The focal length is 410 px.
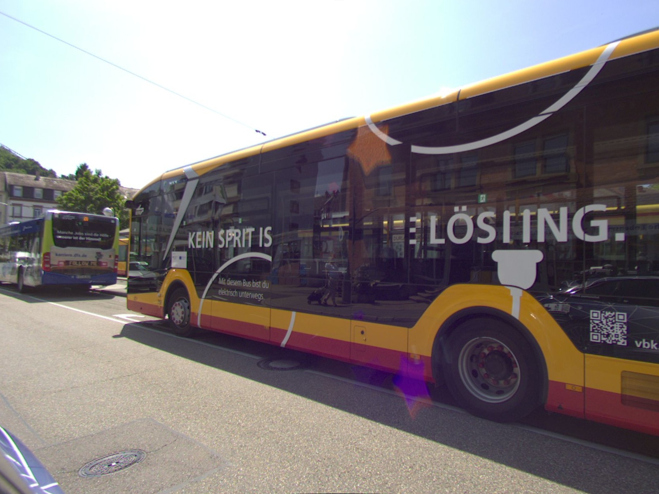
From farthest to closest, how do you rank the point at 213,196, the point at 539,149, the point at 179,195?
1. the point at 179,195
2. the point at 213,196
3. the point at 539,149

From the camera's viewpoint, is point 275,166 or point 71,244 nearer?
point 275,166

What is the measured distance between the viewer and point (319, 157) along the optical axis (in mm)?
5385

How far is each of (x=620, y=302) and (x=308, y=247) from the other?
6.57m

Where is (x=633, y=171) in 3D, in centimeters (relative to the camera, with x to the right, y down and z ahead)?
(351, -85, 464)

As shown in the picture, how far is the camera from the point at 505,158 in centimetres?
369

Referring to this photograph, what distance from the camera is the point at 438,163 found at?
437cm

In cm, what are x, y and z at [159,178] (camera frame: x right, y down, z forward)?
(-348, -138, 854)

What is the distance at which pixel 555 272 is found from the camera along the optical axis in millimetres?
3374

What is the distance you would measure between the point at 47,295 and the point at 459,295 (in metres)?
17.4

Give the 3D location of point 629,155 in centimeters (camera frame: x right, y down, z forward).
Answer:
(342, -101, 457)

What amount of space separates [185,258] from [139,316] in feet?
12.3

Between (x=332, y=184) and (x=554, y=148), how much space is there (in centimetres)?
281

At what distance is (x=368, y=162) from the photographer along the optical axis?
4.86m

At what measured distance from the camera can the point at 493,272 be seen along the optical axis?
367 cm

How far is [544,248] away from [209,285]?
5.42 metres

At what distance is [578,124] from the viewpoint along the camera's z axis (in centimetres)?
338

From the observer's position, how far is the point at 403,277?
444cm

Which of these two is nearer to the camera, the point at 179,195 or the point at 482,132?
the point at 482,132

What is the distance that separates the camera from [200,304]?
23.6ft

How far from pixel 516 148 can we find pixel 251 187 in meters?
4.02

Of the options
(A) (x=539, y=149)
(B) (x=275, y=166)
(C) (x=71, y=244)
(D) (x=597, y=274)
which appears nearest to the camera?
(D) (x=597, y=274)

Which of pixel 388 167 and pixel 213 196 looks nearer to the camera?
pixel 388 167
